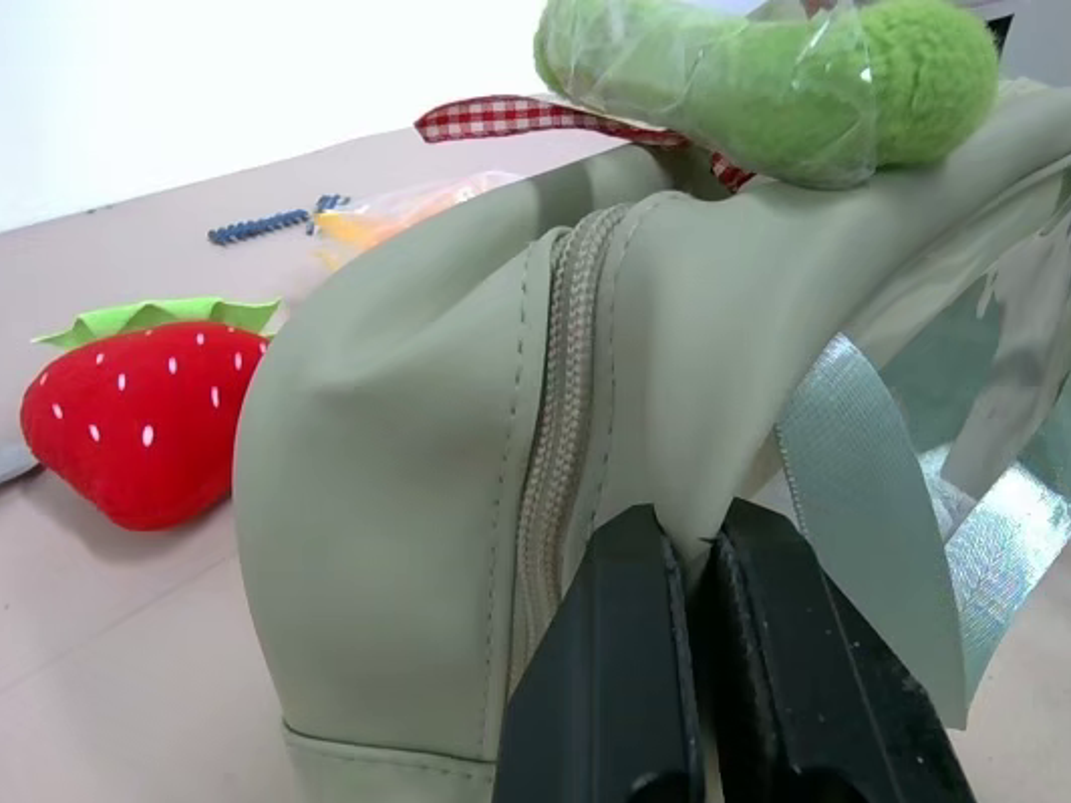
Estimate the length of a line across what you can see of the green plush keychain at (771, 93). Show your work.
Actual span ~ 7.1 cm
Opposite edges: (560, 93), (995, 93)
Span in the image = 995 - 560 = 435 px
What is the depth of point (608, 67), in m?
0.128
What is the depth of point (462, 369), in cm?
10.8
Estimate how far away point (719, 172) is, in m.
0.132
